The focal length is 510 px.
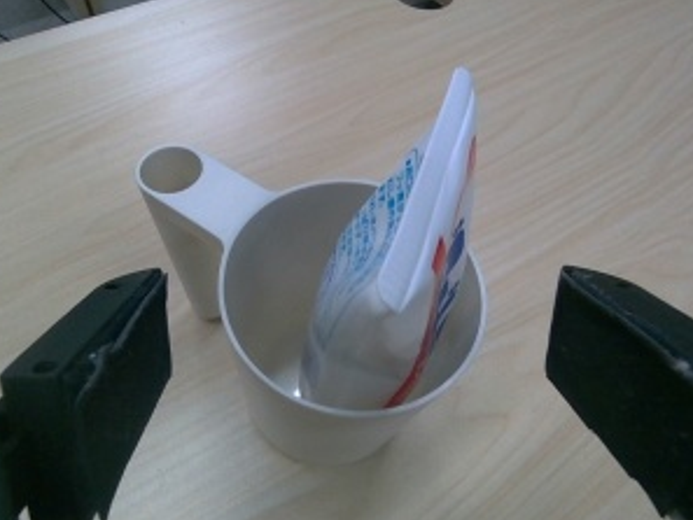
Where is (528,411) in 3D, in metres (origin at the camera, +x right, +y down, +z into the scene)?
(0.081, 0.068, 0.232)

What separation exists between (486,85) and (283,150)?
0.149 m

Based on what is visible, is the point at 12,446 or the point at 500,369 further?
the point at 500,369

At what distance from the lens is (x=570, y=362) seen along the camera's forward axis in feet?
0.306

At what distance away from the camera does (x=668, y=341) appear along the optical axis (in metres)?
0.073

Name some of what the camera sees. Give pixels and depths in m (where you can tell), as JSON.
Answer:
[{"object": "cup", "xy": [318, 427]}, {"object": "soft white packet", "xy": [397, 287], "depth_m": 0.097}]

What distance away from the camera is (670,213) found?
305 millimetres

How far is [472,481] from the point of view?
0.214 m

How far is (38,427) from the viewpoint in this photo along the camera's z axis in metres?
0.062

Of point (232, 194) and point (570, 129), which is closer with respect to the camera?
point (232, 194)

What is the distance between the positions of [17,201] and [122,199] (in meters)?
0.055

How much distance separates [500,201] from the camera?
0.967 ft

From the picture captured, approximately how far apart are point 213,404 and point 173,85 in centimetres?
20.7

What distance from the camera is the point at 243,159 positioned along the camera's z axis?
0.289 m

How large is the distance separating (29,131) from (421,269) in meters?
0.282

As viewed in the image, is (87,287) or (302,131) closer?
(87,287)

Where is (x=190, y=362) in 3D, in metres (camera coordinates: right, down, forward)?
(-0.071, 0.046, 0.223)

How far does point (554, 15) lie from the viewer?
15.63 inches
